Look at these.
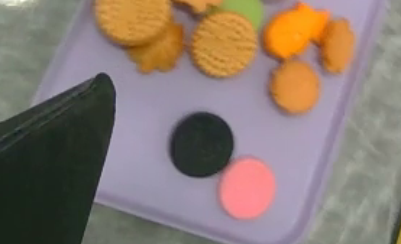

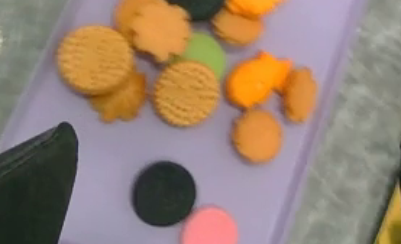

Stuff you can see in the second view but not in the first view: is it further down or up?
up
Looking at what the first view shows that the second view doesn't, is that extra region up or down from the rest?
down
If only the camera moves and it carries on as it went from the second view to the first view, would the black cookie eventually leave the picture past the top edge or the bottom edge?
the top edge
